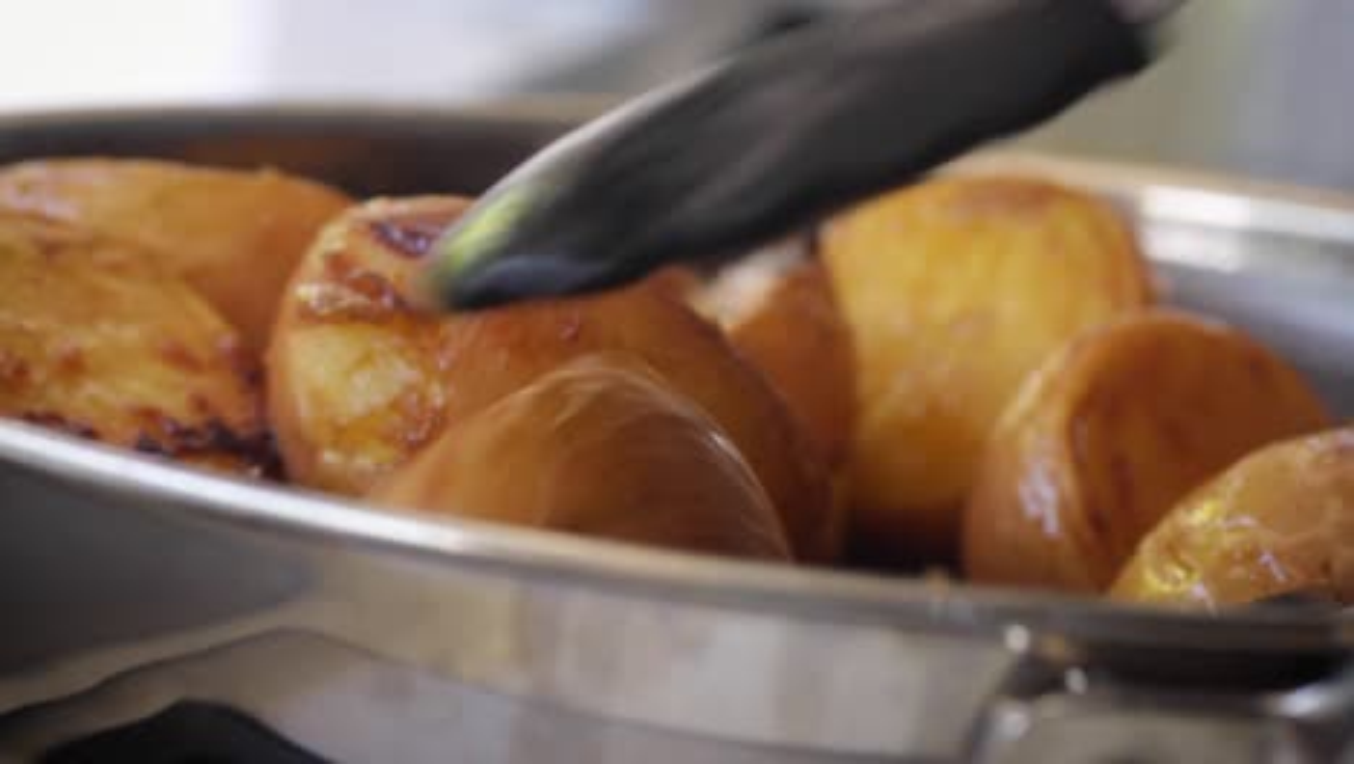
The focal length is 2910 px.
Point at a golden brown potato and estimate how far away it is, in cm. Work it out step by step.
Location: (490, 354)
Edges: (282, 325), (802, 435)
Size in pixels = √((802 - 282)² + (435 - 325)²) = 532 px
Real size ≈ 6.8 cm
Depth = focal length × real size / size in pixels = 2910 × 6.8 / 532 = 37.2 cm
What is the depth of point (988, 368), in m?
0.466
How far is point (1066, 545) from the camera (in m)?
0.397
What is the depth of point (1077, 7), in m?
0.366
